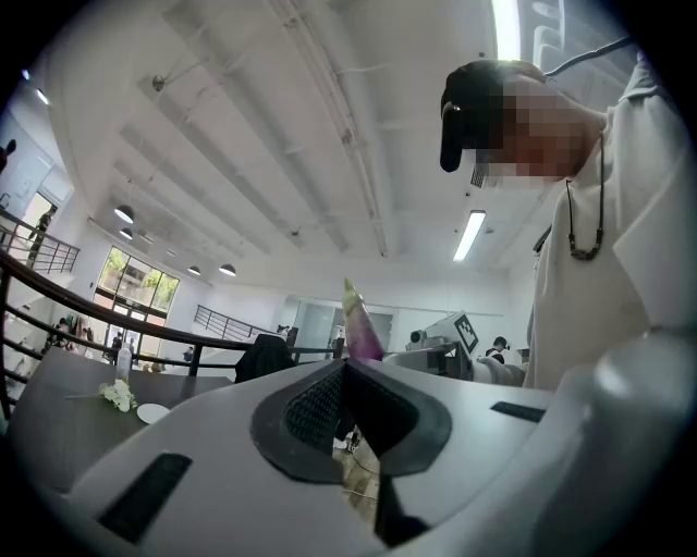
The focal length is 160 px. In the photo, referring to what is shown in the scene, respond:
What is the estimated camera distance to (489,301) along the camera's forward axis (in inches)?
111.64

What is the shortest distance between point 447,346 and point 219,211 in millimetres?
5368

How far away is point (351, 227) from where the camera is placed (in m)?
3.70

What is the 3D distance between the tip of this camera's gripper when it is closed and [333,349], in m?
3.62

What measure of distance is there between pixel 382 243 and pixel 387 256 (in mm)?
544

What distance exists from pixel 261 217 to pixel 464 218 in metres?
4.46

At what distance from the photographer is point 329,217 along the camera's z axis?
11.519ft

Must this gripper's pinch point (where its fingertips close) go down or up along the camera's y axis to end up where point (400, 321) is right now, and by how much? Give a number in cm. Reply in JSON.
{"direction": "down", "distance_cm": 87.1}

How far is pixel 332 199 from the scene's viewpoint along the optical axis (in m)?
3.03

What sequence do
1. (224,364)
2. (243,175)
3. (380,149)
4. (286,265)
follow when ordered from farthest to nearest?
(286,265) > (243,175) > (380,149) > (224,364)

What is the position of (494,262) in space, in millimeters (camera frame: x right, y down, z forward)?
(3294, -388, 2930)

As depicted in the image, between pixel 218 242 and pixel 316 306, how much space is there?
4103 mm

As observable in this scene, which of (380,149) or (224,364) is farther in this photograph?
(380,149)

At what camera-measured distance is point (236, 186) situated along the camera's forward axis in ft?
9.30

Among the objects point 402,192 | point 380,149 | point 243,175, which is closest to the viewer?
point 380,149

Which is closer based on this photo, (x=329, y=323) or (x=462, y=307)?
(x=462, y=307)

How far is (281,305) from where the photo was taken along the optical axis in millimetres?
5012

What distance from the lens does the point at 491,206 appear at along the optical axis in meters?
1.94

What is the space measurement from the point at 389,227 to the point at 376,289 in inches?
61.79

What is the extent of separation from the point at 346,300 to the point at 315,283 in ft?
15.10

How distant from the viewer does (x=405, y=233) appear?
3276mm

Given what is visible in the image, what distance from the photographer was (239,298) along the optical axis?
5472 mm

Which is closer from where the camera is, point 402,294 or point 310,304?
point 402,294

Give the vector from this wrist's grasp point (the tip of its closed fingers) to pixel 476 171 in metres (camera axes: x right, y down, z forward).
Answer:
(1.248, -1.109, 1.068)

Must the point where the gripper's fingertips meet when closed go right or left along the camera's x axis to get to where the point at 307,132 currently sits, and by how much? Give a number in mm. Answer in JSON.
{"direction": "left", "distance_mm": 553}

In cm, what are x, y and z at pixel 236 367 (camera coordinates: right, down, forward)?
(-91.8, 73.2, 114.2)

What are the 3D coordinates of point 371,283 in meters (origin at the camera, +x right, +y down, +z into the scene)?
(0.635, 0.082, 4.079)
